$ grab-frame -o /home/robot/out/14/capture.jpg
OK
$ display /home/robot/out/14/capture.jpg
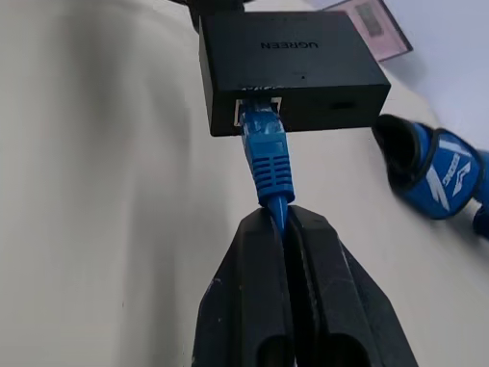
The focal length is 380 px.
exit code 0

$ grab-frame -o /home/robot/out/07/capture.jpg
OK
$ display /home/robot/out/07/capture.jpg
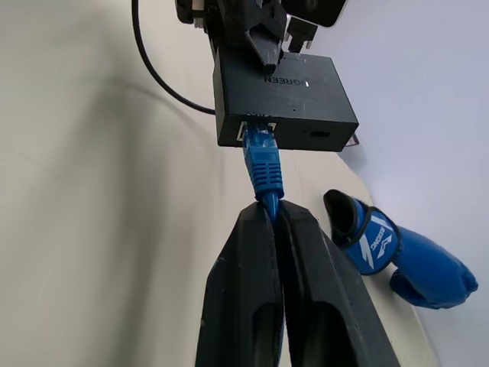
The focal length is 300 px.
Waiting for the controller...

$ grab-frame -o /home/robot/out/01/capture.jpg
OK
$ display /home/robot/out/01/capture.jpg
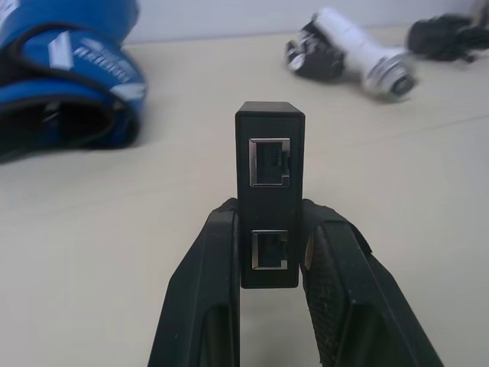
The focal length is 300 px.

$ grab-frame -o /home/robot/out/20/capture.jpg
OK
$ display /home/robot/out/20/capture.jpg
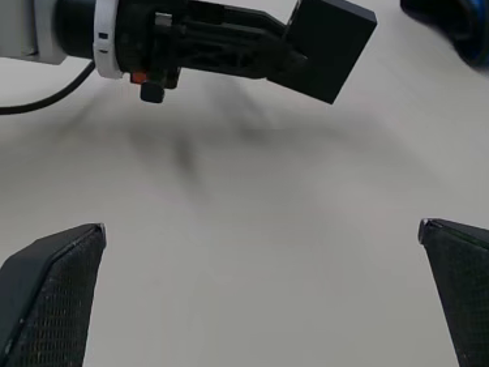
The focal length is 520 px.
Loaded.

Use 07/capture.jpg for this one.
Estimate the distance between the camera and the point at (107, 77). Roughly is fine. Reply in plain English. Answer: About 10 in from the camera.
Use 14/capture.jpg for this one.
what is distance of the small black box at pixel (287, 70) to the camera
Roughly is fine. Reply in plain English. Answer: I'd say 5 in.
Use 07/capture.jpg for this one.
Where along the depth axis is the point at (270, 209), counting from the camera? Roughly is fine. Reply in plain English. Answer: Estimated at 4 in.
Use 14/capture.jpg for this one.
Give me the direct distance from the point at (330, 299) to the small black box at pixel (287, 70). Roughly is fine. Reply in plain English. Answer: Roughly 3 in.
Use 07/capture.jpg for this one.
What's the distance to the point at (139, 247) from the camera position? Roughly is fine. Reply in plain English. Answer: It's 7 in away.
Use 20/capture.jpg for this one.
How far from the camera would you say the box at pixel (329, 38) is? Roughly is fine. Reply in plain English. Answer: Roughly 11 in.
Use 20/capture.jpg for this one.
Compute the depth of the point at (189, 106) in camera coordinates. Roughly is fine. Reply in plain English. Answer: I'd estimate 14 in.
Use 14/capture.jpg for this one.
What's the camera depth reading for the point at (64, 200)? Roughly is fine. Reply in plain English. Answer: Approximately 6 in.
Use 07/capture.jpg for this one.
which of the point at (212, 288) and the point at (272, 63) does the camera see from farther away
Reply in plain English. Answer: Looks like the point at (272, 63).
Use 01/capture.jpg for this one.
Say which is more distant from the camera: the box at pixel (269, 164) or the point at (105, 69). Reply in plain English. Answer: The point at (105, 69) is further.
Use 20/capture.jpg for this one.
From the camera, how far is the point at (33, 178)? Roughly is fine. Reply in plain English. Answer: I'd estimate 12 in.
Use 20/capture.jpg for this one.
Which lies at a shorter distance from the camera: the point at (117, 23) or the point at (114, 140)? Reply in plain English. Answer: The point at (117, 23) is closest.
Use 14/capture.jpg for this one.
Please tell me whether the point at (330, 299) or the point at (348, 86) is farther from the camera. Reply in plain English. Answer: That's the point at (348, 86).
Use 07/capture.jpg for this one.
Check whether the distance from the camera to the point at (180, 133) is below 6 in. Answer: no
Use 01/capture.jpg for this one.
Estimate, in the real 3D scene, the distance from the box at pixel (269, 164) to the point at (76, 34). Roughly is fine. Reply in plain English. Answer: Straight line: 9 in.
